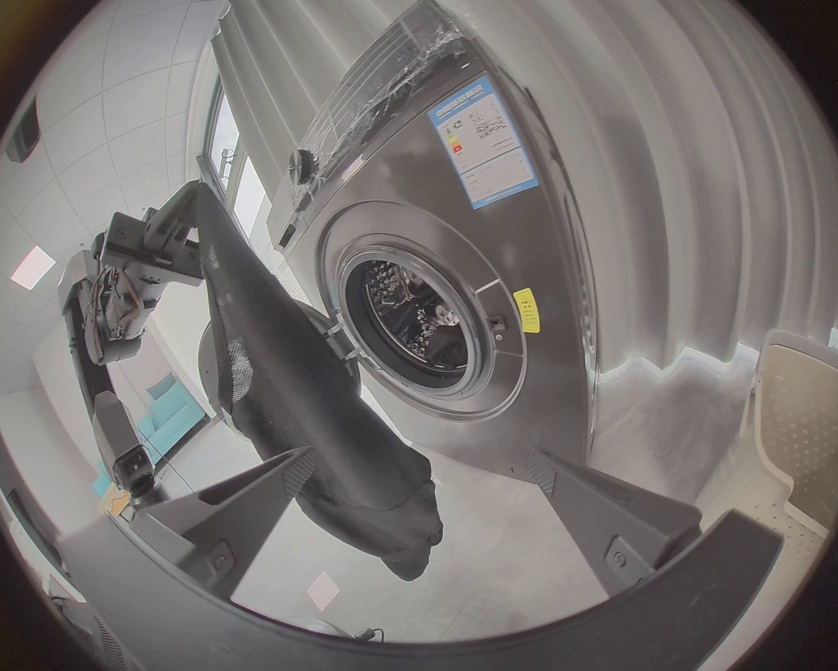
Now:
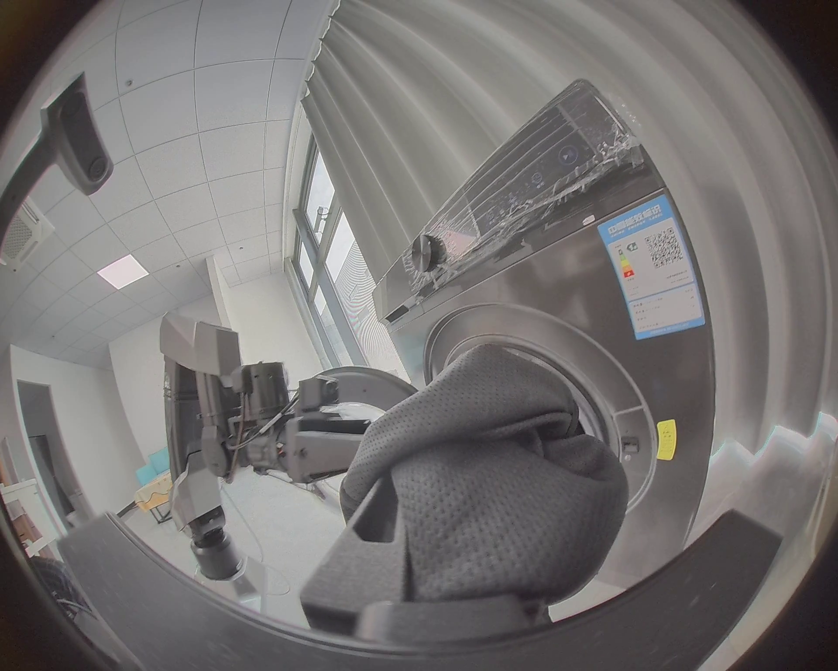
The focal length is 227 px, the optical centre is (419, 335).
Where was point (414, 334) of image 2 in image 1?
[304, 253]
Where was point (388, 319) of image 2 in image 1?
[281, 243]
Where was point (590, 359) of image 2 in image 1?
[441, 239]
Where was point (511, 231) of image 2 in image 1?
[360, 130]
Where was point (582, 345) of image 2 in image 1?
[431, 226]
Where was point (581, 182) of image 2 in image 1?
[410, 76]
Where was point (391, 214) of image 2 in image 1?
[294, 147]
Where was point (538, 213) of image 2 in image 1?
[379, 111]
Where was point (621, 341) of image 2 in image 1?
[462, 215]
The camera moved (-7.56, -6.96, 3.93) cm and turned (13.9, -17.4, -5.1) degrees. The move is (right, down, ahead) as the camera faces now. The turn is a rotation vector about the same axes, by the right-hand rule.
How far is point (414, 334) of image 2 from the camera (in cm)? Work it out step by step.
Match in image 1: (304, 253)
Lens distortion: too large to triangulate
Estimated depth ≈ 48.2 cm
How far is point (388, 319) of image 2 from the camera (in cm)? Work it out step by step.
Match in image 1: (281, 243)
Lens distortion: too large to triangulate
Estimated depth ≈ 54.3 cm
